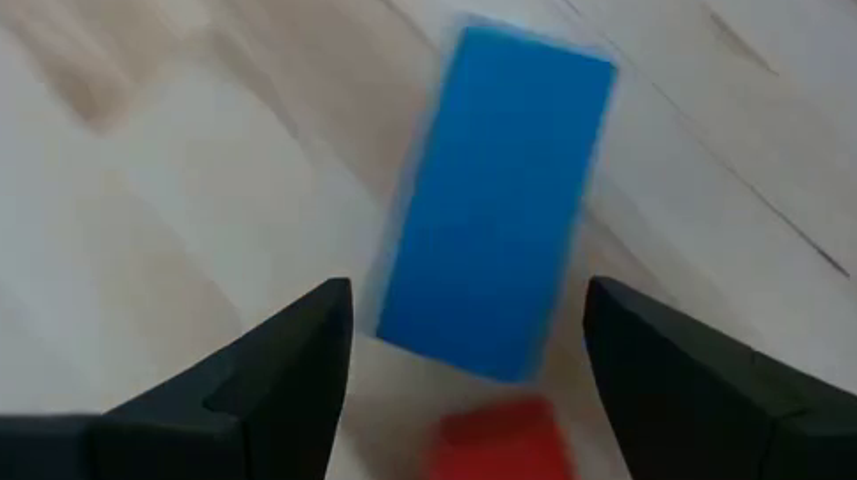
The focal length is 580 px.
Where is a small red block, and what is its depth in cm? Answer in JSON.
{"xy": [504, 450], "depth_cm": 10.5}
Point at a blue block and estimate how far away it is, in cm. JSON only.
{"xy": [499, 225], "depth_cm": 10.4}
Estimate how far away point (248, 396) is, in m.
0.064
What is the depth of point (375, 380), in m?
0.136
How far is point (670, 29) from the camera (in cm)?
13.5
